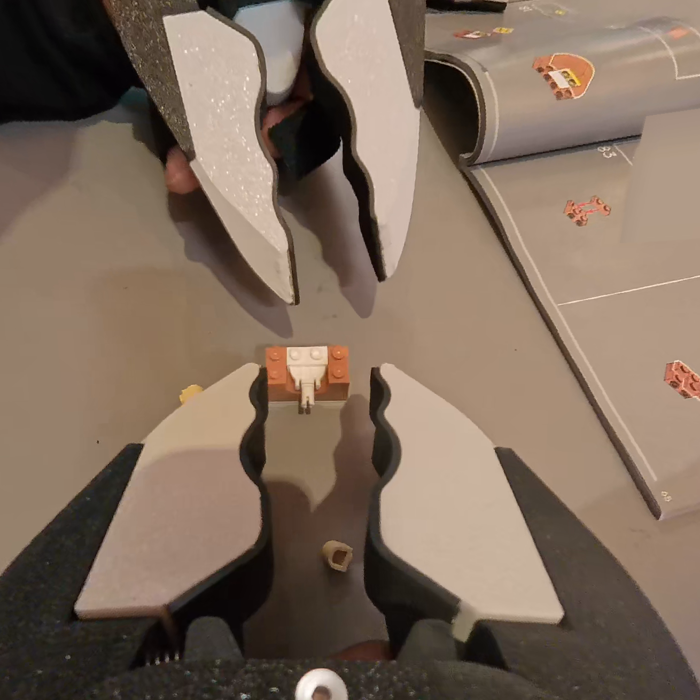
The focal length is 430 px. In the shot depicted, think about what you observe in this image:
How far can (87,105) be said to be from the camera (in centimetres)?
23.9

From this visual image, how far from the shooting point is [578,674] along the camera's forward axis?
5.3cm

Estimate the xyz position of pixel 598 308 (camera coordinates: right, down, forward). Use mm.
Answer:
(110, -16, 206)

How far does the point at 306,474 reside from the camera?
0.158 m

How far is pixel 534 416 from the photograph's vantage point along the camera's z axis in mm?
179

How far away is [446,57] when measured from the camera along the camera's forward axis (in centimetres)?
24.5

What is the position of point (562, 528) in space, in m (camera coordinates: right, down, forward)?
(0.037, 0.032, 0.076)

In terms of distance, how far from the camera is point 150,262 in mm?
204

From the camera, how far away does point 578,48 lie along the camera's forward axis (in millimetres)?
242

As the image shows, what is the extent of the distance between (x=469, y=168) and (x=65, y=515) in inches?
9.43

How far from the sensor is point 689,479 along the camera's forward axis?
0.546 feet

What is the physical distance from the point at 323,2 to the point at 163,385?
14.9 centimetres

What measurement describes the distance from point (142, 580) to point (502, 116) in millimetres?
241

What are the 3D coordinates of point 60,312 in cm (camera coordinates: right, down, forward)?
(-13.1, -1.5, 18.6)

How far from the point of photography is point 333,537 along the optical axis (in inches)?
5.78

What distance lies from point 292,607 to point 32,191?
23.8 cm
